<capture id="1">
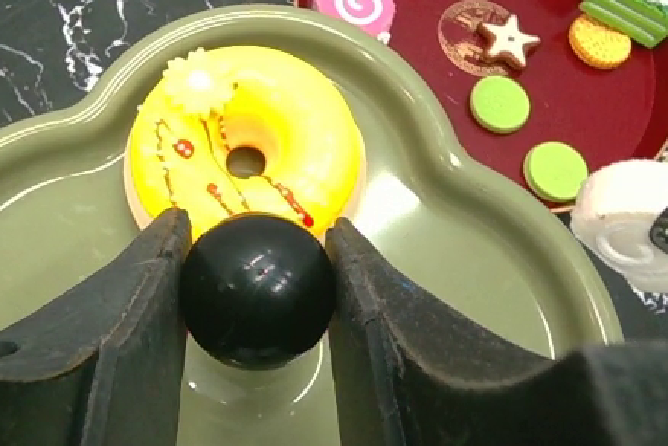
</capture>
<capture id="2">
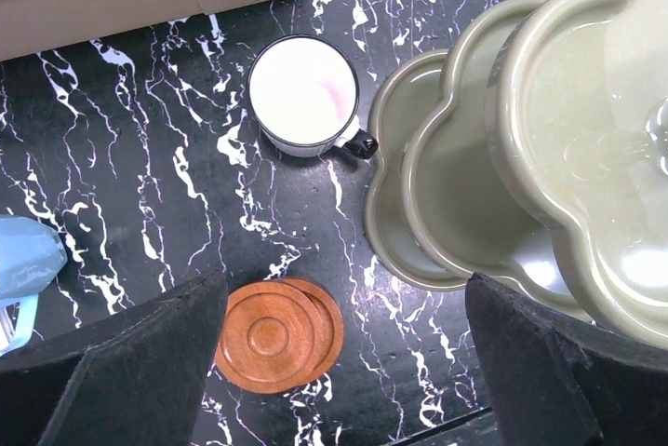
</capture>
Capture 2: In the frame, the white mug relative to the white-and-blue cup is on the right.
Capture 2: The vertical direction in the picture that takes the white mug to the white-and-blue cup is down.
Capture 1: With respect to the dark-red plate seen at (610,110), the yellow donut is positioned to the left in the frame.
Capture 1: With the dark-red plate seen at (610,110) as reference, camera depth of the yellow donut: closer.
